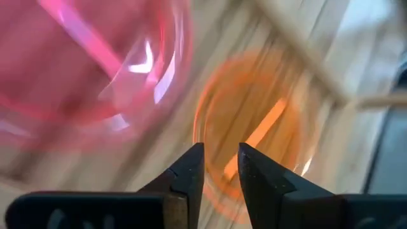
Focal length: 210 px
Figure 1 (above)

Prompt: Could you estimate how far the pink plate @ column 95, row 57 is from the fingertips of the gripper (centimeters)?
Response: 11.2 centimeters.

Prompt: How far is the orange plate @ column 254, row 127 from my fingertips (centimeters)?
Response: 11.7 centimeters.

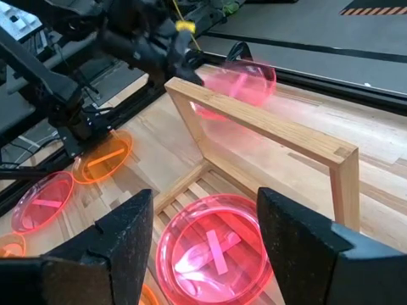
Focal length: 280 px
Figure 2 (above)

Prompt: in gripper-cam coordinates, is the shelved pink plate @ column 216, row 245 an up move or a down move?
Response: Down.

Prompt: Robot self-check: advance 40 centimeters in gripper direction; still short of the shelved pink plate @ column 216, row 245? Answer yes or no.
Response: No.

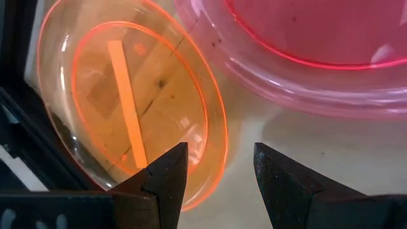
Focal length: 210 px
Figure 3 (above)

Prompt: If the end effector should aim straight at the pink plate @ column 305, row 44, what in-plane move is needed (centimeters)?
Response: Right by 3.4 centimeters and up by 5.4 centimeters.

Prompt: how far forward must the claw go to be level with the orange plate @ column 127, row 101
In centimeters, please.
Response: 4.4 centimeters.

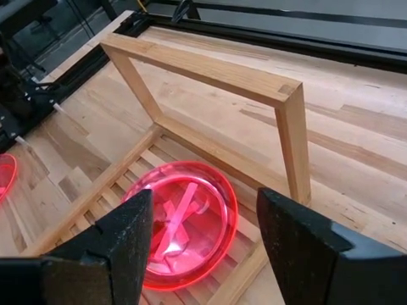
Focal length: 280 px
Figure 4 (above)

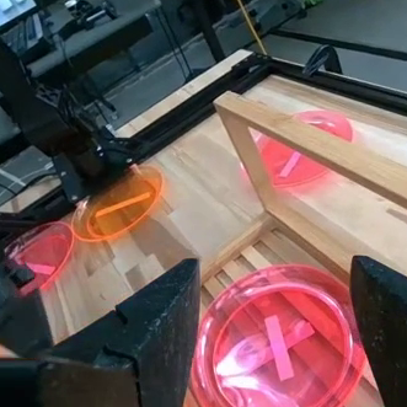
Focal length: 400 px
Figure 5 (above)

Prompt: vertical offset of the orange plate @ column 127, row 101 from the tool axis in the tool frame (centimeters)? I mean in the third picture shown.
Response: Up by 1.5 centimeters.

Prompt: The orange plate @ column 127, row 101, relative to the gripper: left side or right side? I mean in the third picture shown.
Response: Left.

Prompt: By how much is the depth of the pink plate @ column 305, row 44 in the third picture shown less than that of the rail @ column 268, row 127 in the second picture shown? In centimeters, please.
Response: 14.3 centimeters.

